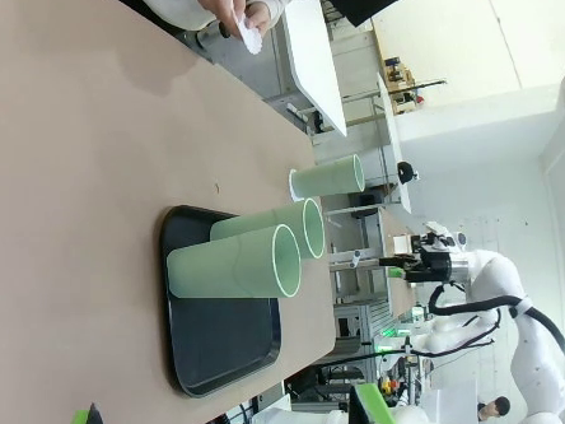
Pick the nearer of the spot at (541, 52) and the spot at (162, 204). spot at (162, 204)
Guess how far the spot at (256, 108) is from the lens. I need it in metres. 0.94
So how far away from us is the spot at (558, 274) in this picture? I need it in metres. 4.67
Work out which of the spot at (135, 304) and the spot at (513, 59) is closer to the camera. spot at (135, 304)
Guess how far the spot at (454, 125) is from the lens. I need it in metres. 3.92
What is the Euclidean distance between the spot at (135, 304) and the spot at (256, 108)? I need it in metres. 0.55
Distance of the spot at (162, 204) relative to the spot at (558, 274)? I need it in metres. 5.33
